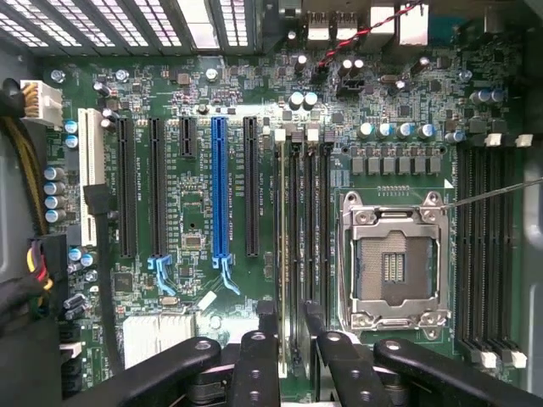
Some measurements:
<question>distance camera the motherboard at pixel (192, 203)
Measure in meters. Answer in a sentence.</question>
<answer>That's 0.224 meters.</answer>
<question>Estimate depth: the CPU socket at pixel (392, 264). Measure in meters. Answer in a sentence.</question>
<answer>It's 0.227 meters away.</answer>
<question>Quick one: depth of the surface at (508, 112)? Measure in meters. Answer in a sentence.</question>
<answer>I'd estimate 0.229 meters.</answer>
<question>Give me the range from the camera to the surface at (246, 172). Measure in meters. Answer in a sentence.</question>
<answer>It's roughly 0.221 meters from the lens.</answer>
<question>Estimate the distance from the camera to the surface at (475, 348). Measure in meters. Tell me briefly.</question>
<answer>Close to 0.218 meters.</answer>
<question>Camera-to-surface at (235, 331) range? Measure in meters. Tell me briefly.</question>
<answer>Estimated at 0.227 meters.</answer>
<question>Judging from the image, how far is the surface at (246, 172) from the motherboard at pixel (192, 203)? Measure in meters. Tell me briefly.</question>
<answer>Somewhere around 0.042 meters.</answer>
